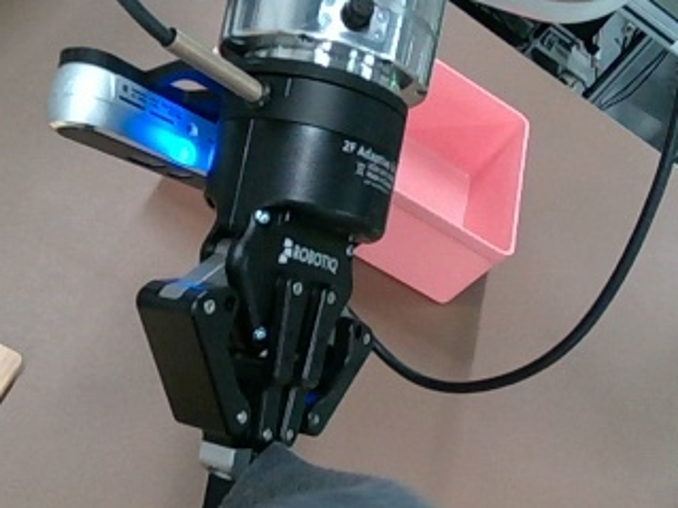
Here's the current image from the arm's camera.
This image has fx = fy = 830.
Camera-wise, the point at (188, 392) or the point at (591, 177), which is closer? the point at (188, 392)
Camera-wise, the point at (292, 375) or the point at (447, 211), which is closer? the point at (292, 375)
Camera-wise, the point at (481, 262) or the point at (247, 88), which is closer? the point at (247, 88)
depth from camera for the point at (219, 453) 0.345 metres
